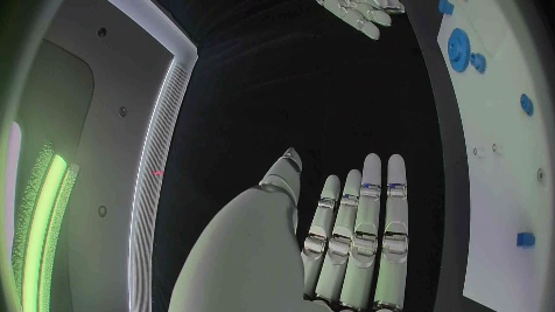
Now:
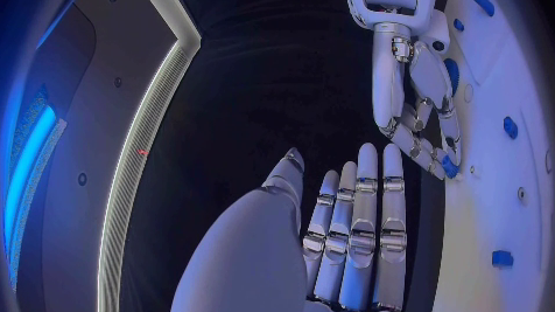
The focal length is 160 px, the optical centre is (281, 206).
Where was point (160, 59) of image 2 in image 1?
[160, 78]
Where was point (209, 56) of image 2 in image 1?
[208, 65]
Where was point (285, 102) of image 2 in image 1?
[292, 95]
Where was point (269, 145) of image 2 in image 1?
[283, 142]
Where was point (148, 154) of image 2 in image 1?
[163, 174]
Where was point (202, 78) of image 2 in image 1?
[205, 88]
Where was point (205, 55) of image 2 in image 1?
[204, 64]
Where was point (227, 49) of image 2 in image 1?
[226, 54]
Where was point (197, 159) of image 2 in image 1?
[212, 169]
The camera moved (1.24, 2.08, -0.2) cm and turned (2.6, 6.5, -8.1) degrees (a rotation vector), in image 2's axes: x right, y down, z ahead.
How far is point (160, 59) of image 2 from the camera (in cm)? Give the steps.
Match in image 1: (160, 78)
Lens distortion: too large to triangulate
Depth by eye ≈ 88.7 cm
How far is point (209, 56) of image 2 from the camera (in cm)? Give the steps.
Match in image 1: (208, 65)
Lens distortion: too large to triangulate
Depth by eye ≈ 101.1 cm
